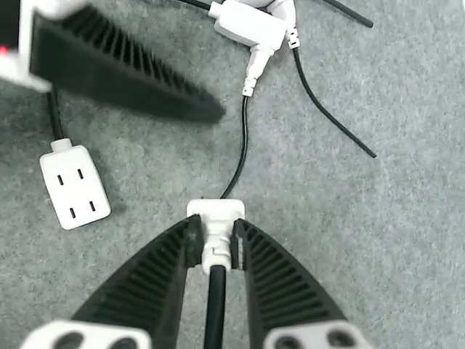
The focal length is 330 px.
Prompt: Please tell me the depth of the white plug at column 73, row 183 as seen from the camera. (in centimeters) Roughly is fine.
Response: Looks like 21 centimeters.

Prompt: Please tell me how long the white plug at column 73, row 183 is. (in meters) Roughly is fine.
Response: close to 0.06 meters

